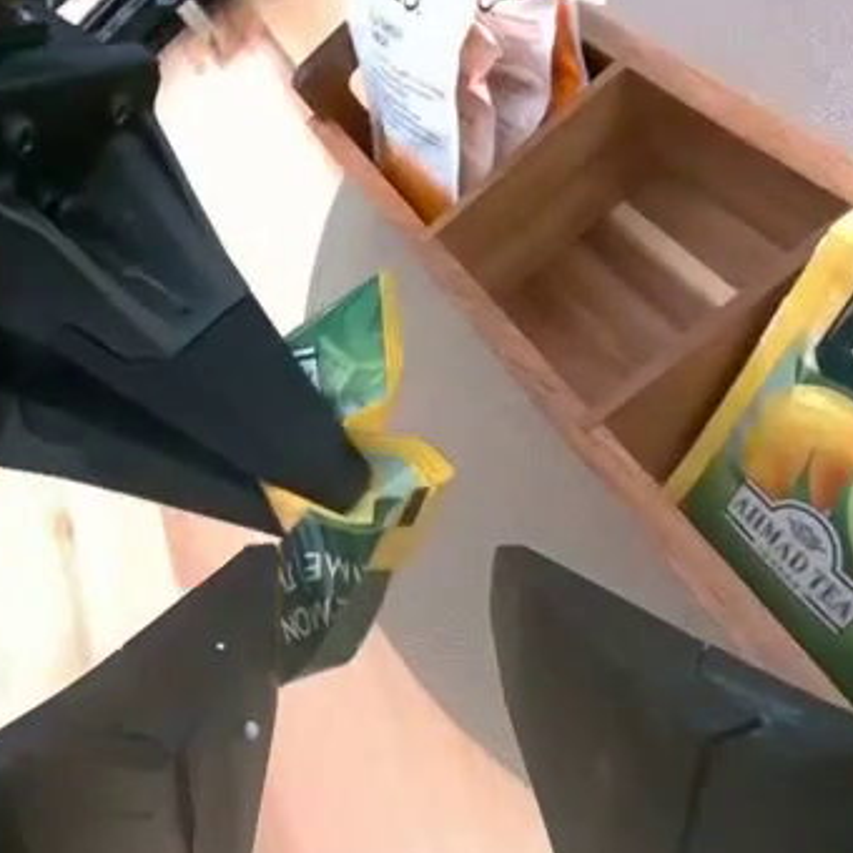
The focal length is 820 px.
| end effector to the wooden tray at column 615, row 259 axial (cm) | 14 |
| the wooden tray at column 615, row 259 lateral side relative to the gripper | right |
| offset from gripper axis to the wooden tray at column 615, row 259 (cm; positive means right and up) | 7, 2 |
